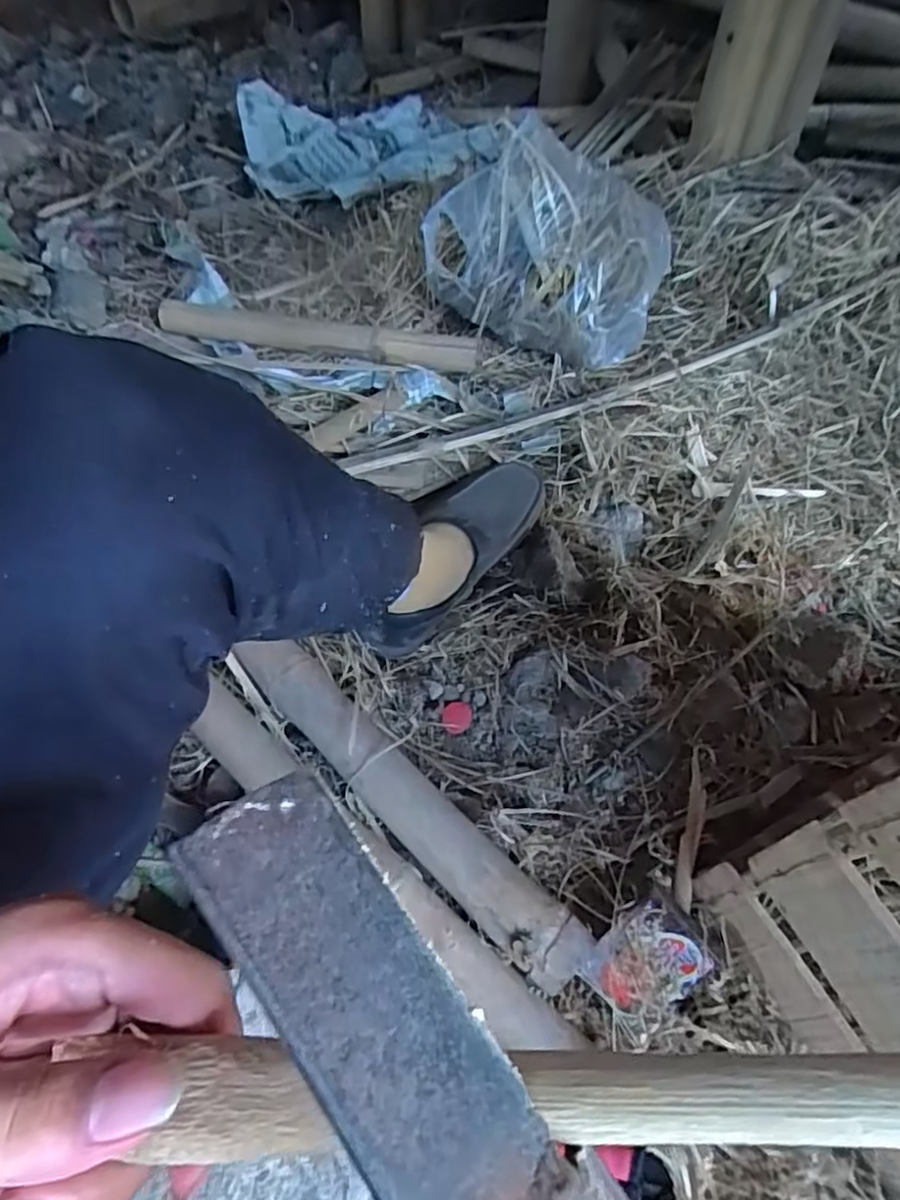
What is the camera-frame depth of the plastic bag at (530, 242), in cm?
82.4
